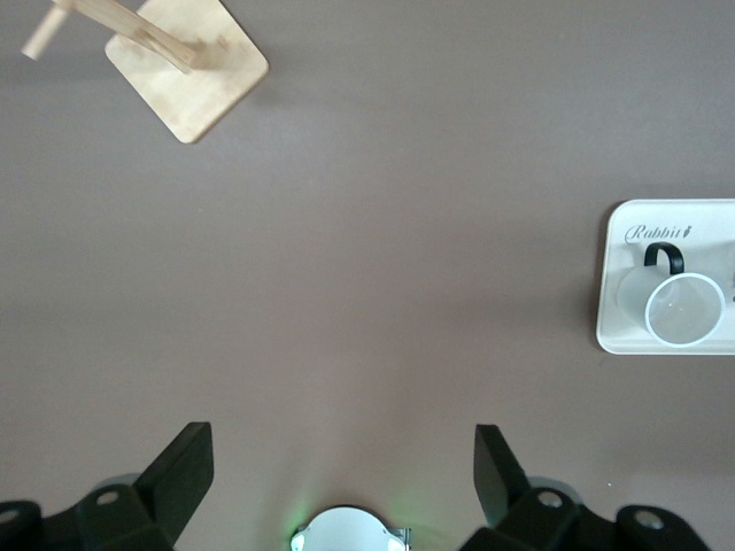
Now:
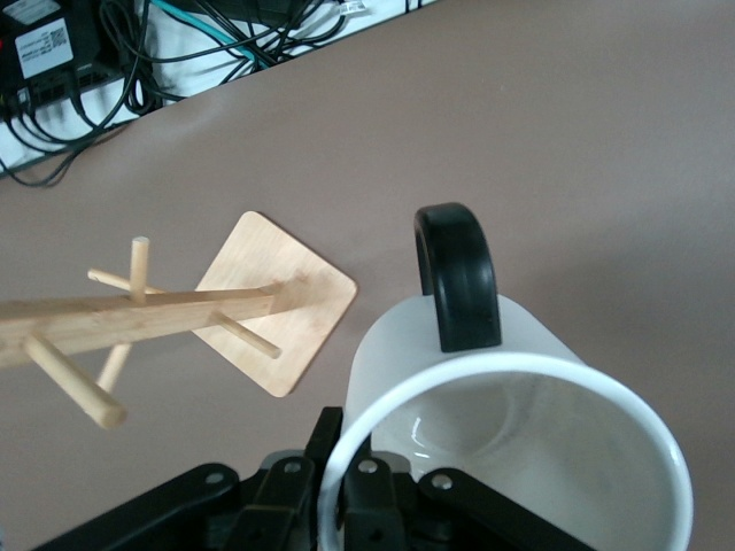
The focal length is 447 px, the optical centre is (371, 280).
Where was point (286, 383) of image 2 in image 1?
[192, 133]
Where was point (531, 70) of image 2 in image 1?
out of view
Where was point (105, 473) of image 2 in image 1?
[12, 175]
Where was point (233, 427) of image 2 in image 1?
[139, 161]
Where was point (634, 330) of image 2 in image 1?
[464, 158]
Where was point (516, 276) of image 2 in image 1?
[394, 93]
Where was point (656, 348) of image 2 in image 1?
[474, 175]
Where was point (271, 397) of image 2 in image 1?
[177, 142]
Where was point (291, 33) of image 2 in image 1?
out of view
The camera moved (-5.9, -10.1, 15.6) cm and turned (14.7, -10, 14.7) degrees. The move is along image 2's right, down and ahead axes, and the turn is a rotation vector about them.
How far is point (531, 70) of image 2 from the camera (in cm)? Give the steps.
Match in image 1: out of view, so can't triangulate
Depth ~ 46.0 cm
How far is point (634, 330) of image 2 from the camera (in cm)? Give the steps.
Match in image 1: (464, 158)
Lens distortion: small
Corrected for the turn = (464, 158) rotated by (-14.7, 10, -14.7) degrees = (523, 242)
Parallax in x = 523 - 634 = -111 px
Pixels from centre = 523 - 371 = 152 px
Depth = (focal length * move right - pixels from centre * move ahead) / parallax = (447 * (-5.9) - 152 * 15.6) / (-111) = (-2637.3 - 2371.2) / (-111) = -5008.5 / (-111) = 45.1 cm
